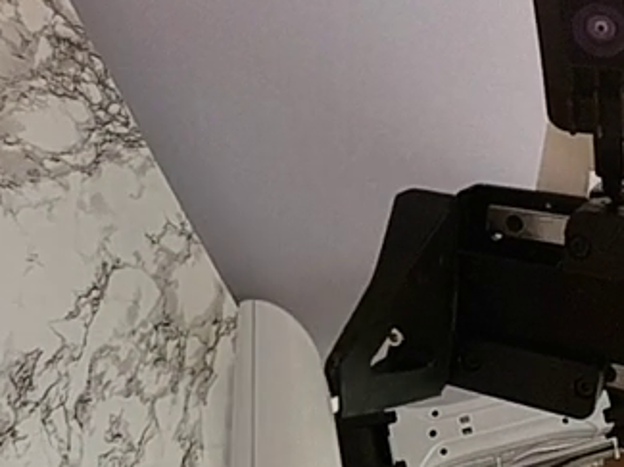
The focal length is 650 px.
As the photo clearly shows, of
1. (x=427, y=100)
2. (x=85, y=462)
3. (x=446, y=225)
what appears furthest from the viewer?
(x=427, y=100)

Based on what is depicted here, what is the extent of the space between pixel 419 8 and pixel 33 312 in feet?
1.483

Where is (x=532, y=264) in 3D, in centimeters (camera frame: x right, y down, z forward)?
(7.0, 0.9, 19.8)

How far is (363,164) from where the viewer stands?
0.685 metres

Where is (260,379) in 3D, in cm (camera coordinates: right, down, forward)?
(-1.0, 2.7, 11.7)

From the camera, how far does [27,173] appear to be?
0.452 meters

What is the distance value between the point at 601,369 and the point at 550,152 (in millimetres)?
72

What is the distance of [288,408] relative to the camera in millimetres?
109

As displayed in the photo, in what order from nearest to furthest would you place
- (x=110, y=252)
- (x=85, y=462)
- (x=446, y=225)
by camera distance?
(x=446, y=225) → (x=85, y=462) → (x=110, y=252)

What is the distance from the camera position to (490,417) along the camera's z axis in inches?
20.70

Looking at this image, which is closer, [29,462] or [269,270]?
[29,462]

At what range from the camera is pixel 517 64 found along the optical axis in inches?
24.51

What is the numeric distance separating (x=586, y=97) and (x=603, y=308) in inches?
2.61

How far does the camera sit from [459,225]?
0.677ft

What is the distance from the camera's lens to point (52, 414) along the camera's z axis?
385 millimetres

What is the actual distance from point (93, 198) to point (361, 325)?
16.71 inches

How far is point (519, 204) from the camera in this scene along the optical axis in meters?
0.207

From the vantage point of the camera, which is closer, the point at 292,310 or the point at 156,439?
the point at 156,439

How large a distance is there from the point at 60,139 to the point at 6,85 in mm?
67

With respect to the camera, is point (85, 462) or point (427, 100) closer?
point (85, 462)

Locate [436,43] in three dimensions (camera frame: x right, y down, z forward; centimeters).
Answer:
(12.4, -19.2, 62.6)

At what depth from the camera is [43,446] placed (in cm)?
36.6

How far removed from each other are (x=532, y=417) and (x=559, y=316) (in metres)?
0.367
